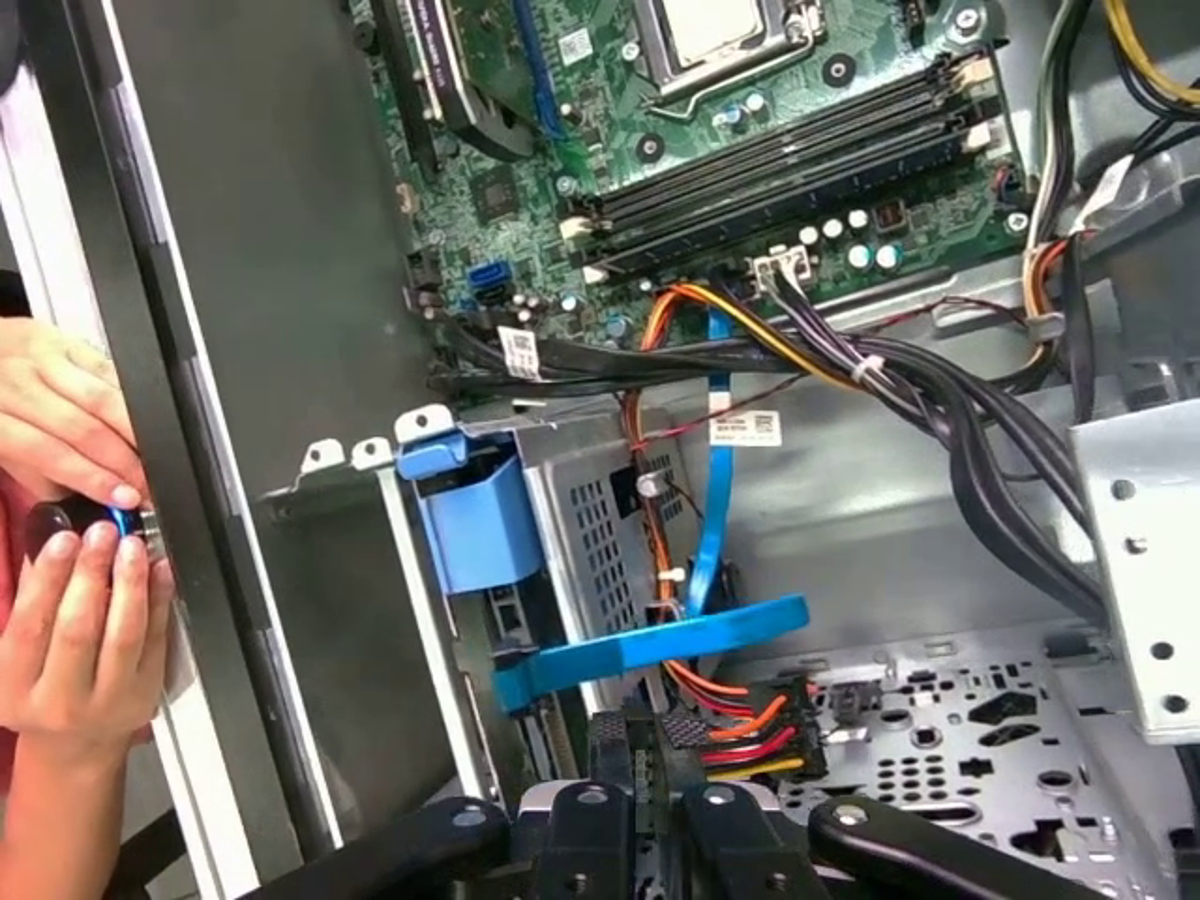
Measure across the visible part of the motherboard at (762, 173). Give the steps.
Physical size ~ 25.8 cm
Edges: (396, 173), (1020, 173)
Size in the image = 1020 - 396 = 624 px
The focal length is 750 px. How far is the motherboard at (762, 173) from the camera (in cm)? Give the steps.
Distance = focal length * physical size / size in the image = 750 * 25.8 / 624 = 31.0 cm
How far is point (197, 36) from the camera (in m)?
0.237
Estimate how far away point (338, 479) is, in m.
0.221
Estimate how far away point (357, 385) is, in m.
0.284
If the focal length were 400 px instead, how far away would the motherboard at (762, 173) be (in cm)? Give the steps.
Distance = focal length * physical size / size in the image = 400 * 25.8 / 624 = 16.5 cm
